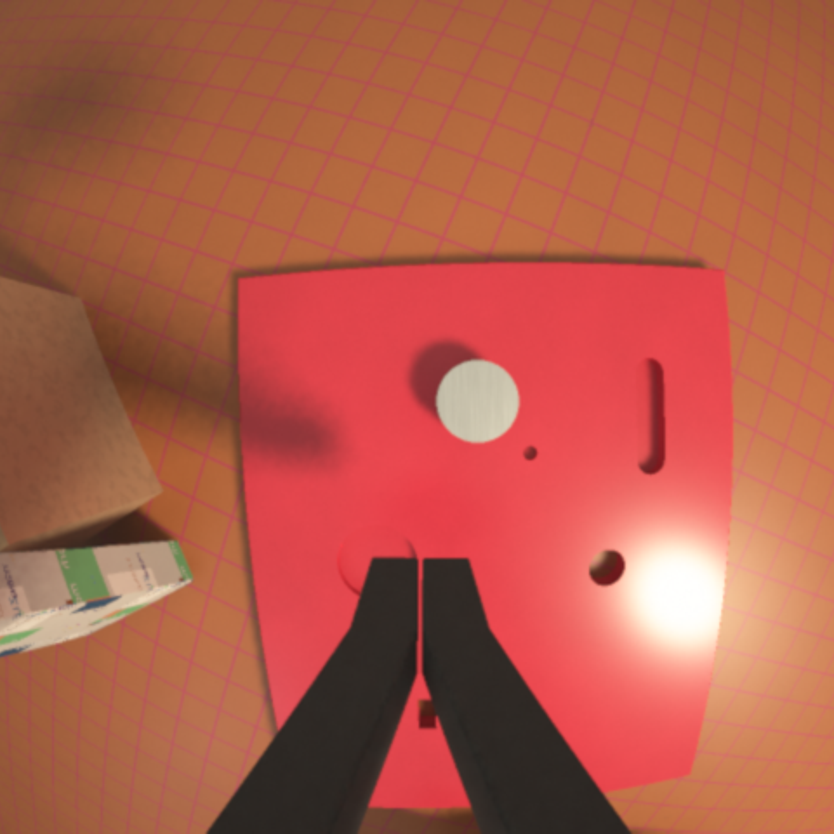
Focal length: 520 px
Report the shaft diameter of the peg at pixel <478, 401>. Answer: 22 mm
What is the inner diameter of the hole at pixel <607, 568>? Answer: 13 mm
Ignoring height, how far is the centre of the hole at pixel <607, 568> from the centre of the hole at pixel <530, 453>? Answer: 46 mm
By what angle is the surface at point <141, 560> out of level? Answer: 90°
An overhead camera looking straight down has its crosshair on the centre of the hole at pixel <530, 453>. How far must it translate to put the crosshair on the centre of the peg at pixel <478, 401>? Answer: 23 mm
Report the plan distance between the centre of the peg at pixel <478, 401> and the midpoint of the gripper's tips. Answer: 40 mm
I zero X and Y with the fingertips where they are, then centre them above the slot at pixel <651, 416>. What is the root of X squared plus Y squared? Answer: 77 mm
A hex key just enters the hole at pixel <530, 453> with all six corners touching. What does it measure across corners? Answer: 4 mm
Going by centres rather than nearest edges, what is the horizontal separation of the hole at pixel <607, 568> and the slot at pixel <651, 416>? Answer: 50 mm
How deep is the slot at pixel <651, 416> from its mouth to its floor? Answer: 6 mm
